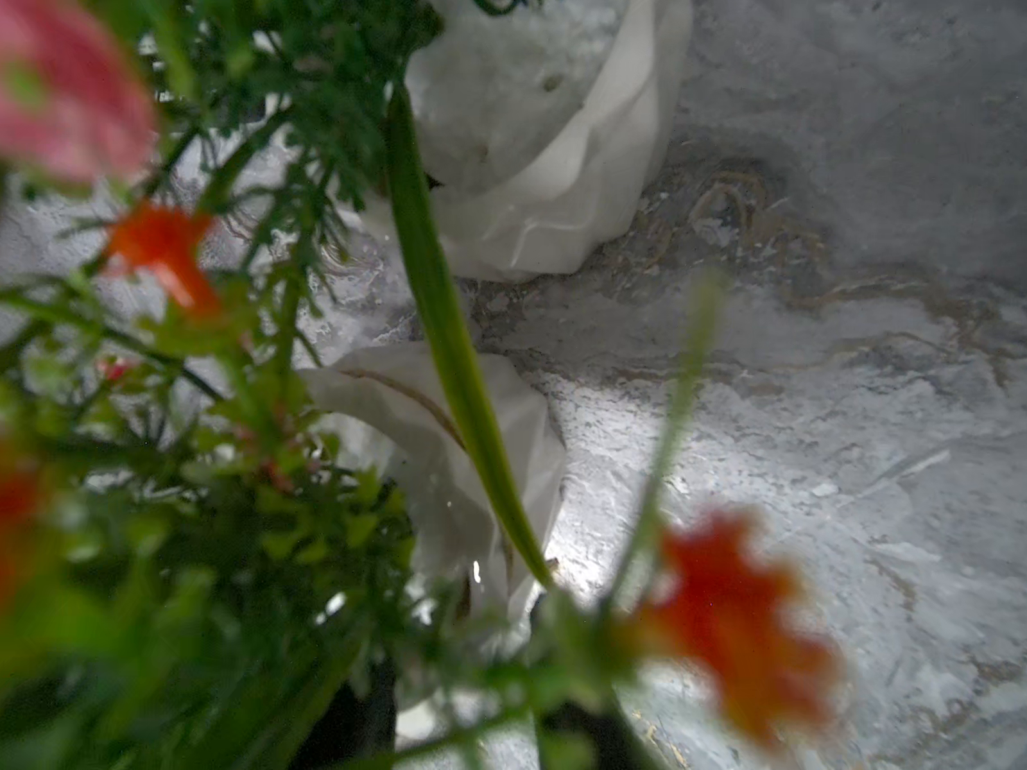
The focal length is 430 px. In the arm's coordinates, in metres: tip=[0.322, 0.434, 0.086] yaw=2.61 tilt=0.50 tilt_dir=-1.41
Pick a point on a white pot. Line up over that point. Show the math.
White pot: at (597, 148)
Where the gripper would land: (537, 505)
Error right in the picture: about 0.023 m
Error up in the picture: about 0.091 m
Picture right, in the arm's axes = (cos(yaw), sin(yaw)) = (cos(2.61), sin(2.61)) = (-0.862, 0.507)
Picture up, in the arm's axes = (-sin(yaw), cos(yaw)) = (-0.507, -0.862)
Move = error right * picture right + error up * picture up = 0.023 * (-0.862, 0.507) + 0.091 * (-0.507, -0.862) = (-0.066, -0.067) m
New position = tip + move = (0.322, 0.434) + (-0.066, -0.067) = (0.256, 0.367) m
Length of the move = sqrt((-0.066)^2 + (-0.067)^2) = 0.094 m
Lined up before the move (within 0.02 m)? 0.094 >= 0.02, so no
